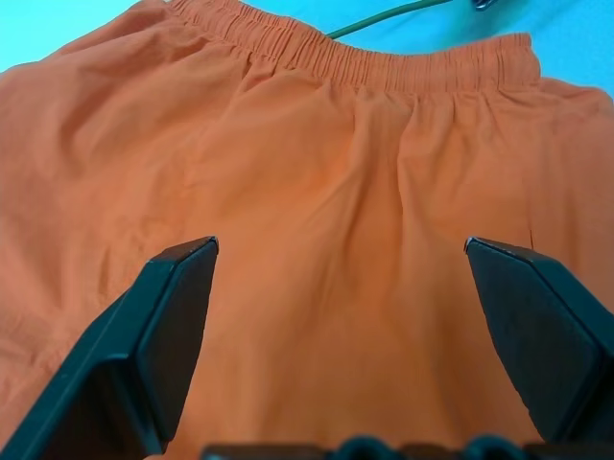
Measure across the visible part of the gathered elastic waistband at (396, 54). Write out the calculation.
Real span ≈ 19.8 cm
Opposite edges: (203, 32), (540, 72)
Span in pixels = √((540 − 203)² + (72 − 32)²) = 339 px
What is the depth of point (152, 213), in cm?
19.3
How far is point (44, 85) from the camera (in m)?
0.214
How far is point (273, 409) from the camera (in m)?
0.154
